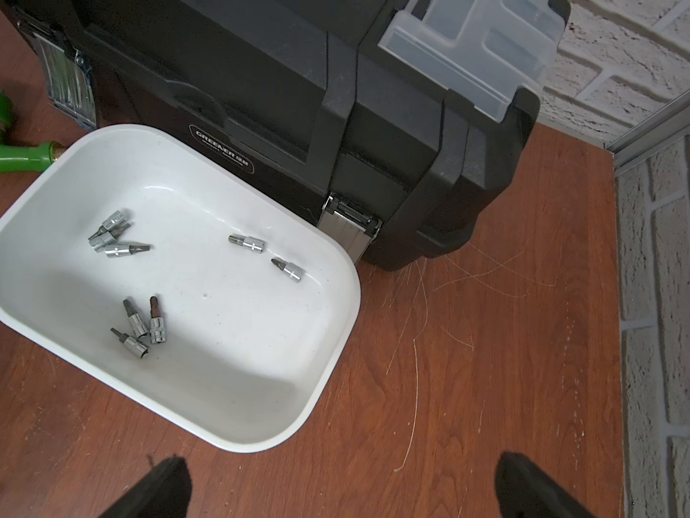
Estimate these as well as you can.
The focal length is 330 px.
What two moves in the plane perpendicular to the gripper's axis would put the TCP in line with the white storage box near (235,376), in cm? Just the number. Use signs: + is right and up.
[-9.7, -10.2]
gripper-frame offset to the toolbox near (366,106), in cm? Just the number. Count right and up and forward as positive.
[+1.0, +9.0, +14.1]
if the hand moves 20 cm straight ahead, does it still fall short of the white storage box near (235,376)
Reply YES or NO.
NO
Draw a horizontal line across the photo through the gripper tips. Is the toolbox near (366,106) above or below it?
above
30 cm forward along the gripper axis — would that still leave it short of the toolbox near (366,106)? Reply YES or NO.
NO
